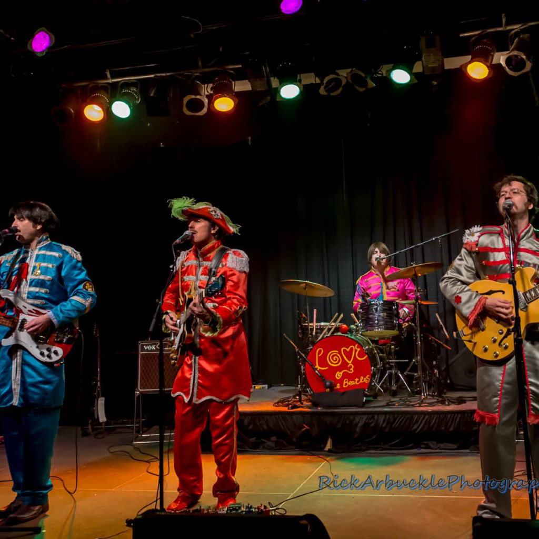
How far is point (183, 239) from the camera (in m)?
3.369
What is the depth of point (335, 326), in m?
6.754
